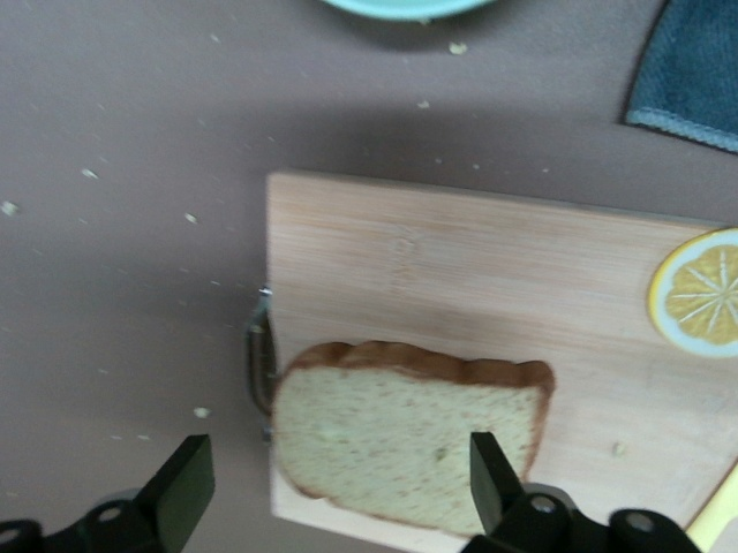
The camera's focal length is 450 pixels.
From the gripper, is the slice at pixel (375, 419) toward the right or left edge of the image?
right
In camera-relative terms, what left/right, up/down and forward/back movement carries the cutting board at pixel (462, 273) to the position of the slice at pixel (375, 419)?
left by 1.7 inches, then down by 3.1 inches, then forward by 1.0 inches
